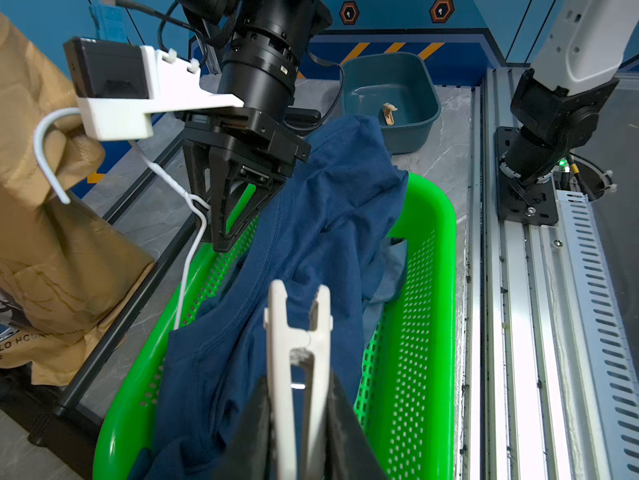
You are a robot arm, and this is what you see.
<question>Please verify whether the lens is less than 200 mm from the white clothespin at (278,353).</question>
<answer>yes</answer>
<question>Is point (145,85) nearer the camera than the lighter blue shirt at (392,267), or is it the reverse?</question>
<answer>point (145,85)</answer>
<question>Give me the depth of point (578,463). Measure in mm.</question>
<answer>268 mm</answer>
